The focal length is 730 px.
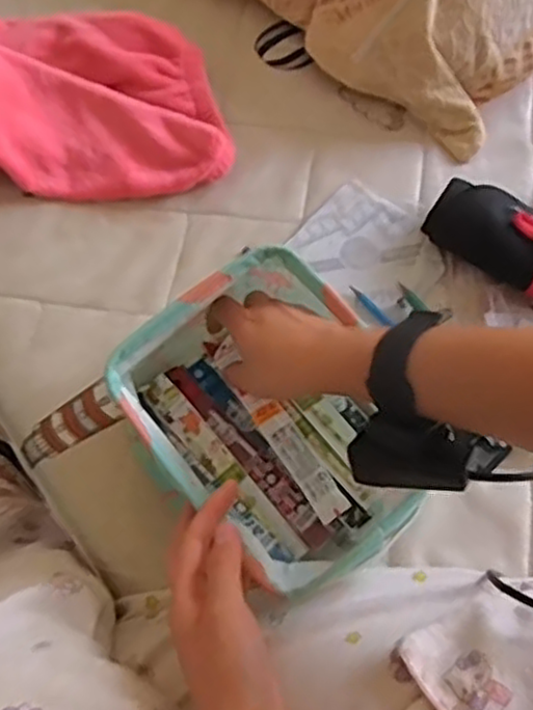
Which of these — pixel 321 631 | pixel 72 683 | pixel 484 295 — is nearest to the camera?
pixel 72 683

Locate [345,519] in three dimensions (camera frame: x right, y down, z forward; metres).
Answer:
(0.057, 0.118, 0.545)

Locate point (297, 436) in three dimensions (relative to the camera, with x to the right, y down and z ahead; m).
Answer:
(0.024, 0.060, 0.565)

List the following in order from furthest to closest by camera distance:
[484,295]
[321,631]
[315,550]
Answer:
[484,295], [315,550], [321,631]

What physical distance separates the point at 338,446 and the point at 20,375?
10.66 inches

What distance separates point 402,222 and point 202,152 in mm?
194

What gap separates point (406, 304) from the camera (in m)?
0.63

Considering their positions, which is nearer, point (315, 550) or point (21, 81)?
point (315, 550)

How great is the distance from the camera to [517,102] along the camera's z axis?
71.7cm

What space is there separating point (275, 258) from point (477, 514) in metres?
0.26

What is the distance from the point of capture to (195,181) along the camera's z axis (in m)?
0.67

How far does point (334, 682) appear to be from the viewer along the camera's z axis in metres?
0.43

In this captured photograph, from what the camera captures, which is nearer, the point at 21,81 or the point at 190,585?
the point at 190,585

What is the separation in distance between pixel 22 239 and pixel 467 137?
428 millimetres

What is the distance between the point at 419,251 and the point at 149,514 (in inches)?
12.48

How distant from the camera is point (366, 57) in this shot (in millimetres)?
683

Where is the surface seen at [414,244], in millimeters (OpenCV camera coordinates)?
(131, -99, 645)

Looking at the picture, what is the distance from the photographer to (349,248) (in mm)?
649

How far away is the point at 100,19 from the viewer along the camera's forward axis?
70.3 centimetres

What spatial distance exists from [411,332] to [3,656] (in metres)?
0.29

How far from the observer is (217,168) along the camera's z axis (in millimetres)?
661

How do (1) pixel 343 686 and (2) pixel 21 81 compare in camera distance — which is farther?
(2) pixel 21 81

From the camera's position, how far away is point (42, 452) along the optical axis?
59.6 centimetres
